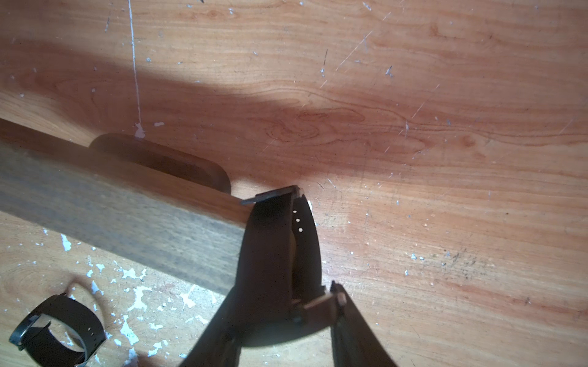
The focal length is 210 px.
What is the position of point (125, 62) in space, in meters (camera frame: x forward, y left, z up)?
(0.184, 0.145, 0.097)

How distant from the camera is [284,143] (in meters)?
0.17

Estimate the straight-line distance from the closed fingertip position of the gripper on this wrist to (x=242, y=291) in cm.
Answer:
3.5

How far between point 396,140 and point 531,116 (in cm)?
9.4

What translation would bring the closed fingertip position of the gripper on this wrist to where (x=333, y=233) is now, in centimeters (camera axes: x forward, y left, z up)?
(8.3, -3.9, 0.6)

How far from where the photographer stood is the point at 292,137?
0.17 m

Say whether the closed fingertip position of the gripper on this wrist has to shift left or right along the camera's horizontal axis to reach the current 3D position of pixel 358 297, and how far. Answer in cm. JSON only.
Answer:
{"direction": "right", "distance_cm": 6.1}

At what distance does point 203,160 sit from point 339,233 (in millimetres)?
132

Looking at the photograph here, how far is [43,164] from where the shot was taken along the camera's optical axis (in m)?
0.11

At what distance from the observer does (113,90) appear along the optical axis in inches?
7.42

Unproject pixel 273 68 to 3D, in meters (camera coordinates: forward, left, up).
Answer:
(0.169, 0.011, 0.084)

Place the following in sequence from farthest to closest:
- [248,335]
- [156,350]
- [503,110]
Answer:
1. [156,350]
2. [503,110]
3. [248,335]

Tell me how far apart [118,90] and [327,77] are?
18.7cm

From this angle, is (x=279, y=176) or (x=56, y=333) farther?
(x=56, y=333)

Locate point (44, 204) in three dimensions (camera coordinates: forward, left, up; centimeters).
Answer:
(11.5, 13.7, -1.3)

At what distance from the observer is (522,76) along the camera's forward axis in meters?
0.15

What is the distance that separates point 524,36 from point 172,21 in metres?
0.27

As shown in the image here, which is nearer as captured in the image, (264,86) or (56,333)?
(264,86)

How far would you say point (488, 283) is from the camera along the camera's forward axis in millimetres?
167

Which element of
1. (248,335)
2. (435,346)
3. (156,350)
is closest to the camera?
(248,335)

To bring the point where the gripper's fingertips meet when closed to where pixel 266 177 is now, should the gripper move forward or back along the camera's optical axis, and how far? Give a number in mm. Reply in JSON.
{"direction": "forward", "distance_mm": 85}

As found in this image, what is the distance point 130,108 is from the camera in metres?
0.19

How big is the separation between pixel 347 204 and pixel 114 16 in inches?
10.03

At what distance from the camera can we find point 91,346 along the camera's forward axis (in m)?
0.20

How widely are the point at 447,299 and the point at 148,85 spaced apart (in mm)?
311

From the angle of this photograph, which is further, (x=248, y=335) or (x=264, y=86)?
(x=264, y=86)

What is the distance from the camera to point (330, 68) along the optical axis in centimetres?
16.3
